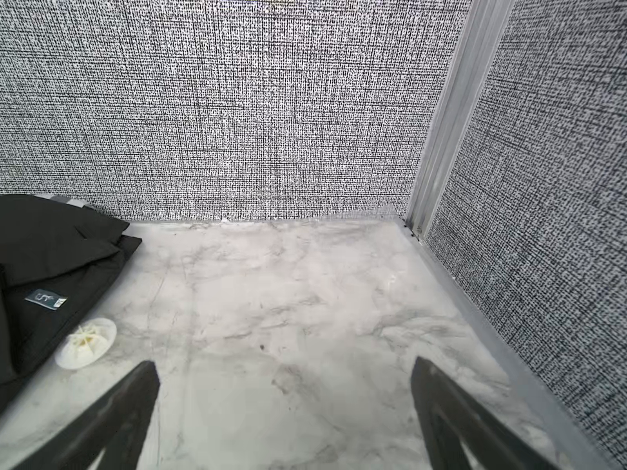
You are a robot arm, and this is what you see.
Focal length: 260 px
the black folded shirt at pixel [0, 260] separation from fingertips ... 0.39 m.
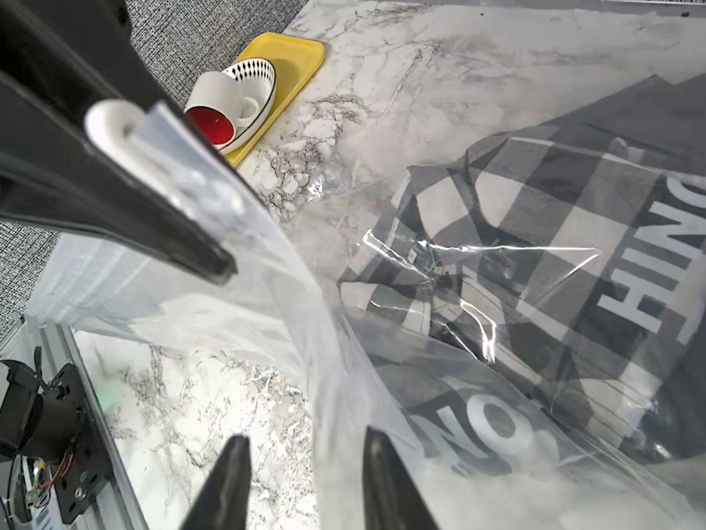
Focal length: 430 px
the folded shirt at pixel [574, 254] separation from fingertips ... 0.28 m.
